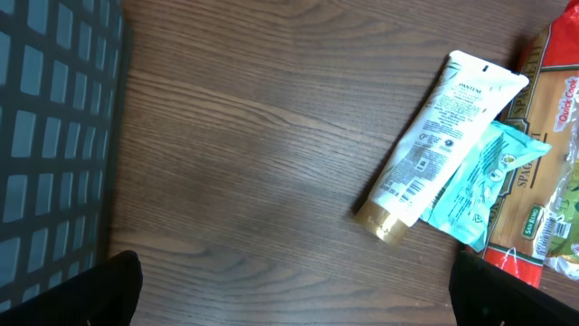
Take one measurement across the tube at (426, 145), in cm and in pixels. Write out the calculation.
Physical size ≈ 20.9 cm
Edge pixels: (364, 225), (492, 63)
Size in pixels = √((492 − 364)² + (225 − 63)²) = 206 px
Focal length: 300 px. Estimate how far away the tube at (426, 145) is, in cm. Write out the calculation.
Depth = focal length × physical size / size in pixels = 300 × 20.9 / 206 = 30.4 cm
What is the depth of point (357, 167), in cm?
31.6
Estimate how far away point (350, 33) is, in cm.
31.7
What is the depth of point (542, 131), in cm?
27.6
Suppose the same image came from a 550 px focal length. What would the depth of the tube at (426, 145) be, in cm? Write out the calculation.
Depth = focal length × physical size / size in pixels = 550 × 20.9 / 206 = 55.8 cm
